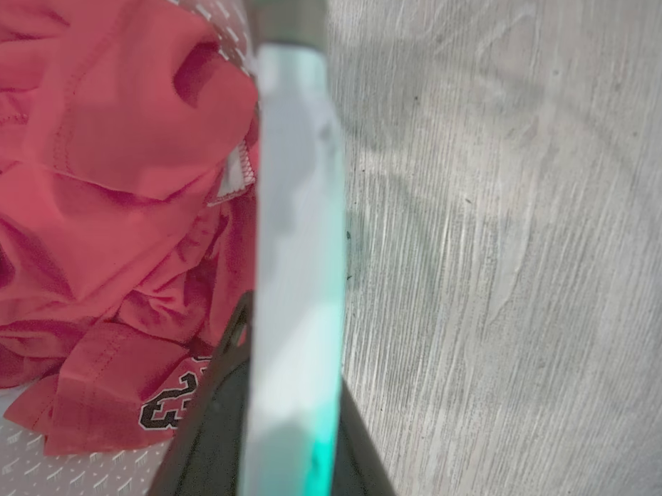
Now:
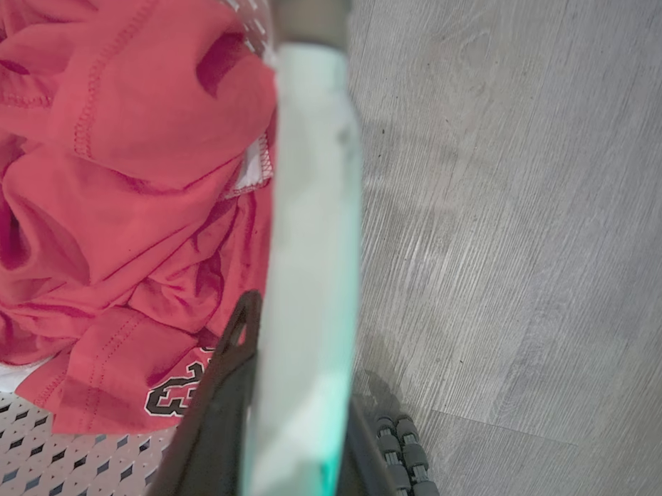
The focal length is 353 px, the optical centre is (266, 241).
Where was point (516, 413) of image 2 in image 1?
out of view
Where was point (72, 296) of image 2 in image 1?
moved
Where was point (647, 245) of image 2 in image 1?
out of view
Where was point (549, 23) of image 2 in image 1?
out of view
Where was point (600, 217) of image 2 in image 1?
out of view
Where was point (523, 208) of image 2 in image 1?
[628, 322]
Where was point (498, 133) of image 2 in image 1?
[563, 195]
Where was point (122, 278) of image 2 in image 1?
moved
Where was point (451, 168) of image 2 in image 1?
[480, 274]
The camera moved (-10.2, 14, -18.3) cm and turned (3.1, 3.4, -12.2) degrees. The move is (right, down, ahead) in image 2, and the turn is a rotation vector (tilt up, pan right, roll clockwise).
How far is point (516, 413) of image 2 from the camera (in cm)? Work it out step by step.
In image 1: out of view, so can't triangulate
Depth by eye ≈ 41.8 cm
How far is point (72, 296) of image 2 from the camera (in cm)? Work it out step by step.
In image 1: it moved, so can't triangulate
Depth by eye ≈ 17.7 cm
